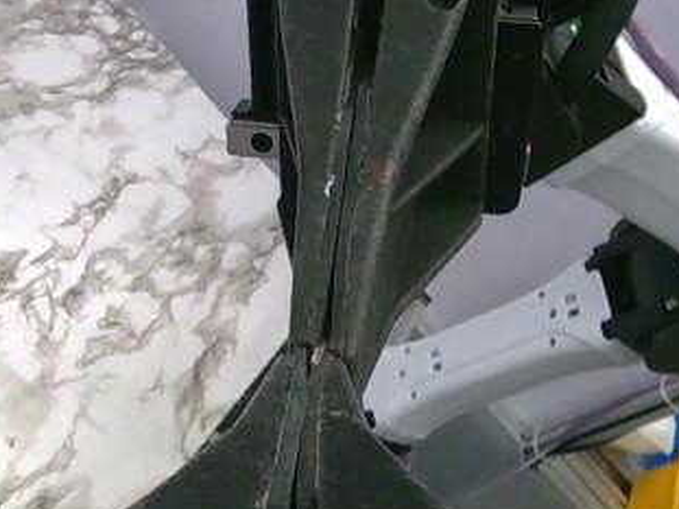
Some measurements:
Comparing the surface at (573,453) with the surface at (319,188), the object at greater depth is the surface at (573,453).
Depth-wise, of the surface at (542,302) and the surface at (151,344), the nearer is the surface at (542,302).
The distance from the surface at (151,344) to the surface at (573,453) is 516 millimetres.
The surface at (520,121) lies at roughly 208 millimetres from the camera.
